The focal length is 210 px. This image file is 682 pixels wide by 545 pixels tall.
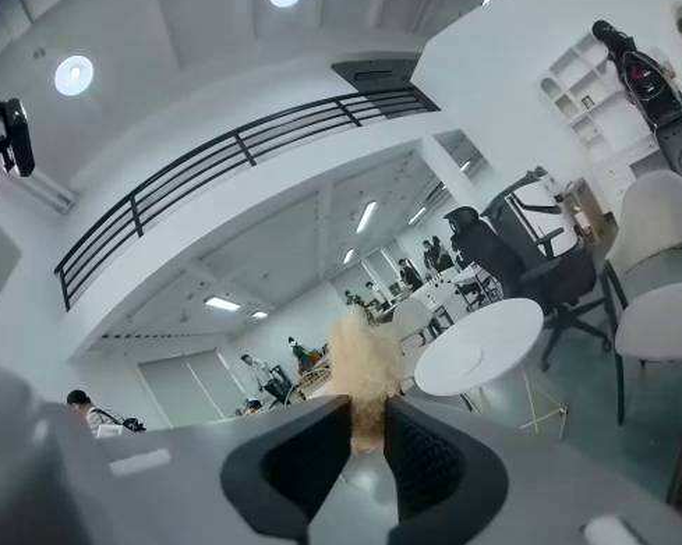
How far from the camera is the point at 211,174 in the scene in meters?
2.32

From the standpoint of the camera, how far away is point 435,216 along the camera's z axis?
20.058 ft

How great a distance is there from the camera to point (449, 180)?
268.1 centimetres

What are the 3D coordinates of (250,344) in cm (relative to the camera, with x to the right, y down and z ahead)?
(-265.1, 202.9, 572.6)

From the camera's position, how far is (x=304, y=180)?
7.246 ft

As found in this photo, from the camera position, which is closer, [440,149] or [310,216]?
[440,149]

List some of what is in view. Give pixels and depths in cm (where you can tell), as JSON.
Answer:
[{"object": "round white table", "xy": [519, 322], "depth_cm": 51.1}, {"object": "tan sponge", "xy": [364, 357]}, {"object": "pale plate", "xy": [460, 360], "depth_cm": 57.2}]

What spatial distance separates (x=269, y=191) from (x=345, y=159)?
3.074ft

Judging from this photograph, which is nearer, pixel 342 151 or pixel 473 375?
pixel 473 375

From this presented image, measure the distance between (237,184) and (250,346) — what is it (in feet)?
16.29

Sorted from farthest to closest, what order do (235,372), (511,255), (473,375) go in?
(235,372)
(511,255)
(473,375)

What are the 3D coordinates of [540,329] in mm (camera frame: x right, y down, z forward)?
(532, 143, 407)

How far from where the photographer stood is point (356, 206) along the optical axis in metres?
4.37

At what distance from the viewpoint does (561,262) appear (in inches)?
28.14

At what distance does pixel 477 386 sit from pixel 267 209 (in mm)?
2366

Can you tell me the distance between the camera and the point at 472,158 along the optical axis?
15.476 feet

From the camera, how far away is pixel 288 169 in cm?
220.5

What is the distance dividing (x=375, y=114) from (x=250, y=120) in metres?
1.85
